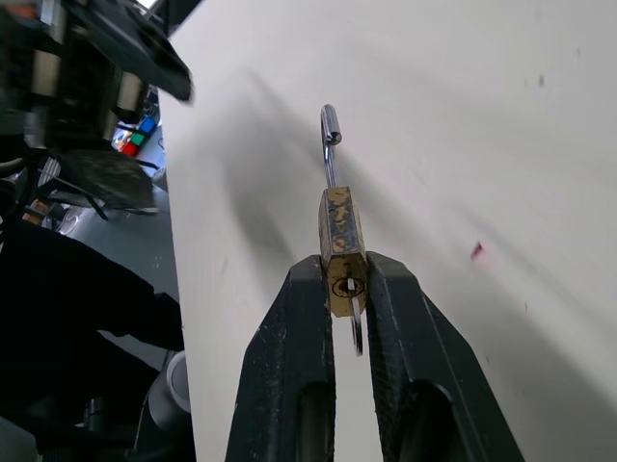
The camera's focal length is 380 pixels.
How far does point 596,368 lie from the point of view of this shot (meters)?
0.109 m
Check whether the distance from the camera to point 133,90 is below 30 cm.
Yes
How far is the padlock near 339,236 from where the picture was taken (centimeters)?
9.4 cm
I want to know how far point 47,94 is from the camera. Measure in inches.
6.2 in
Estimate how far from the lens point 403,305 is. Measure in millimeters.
70 mm
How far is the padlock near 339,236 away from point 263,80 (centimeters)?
29.4 cm
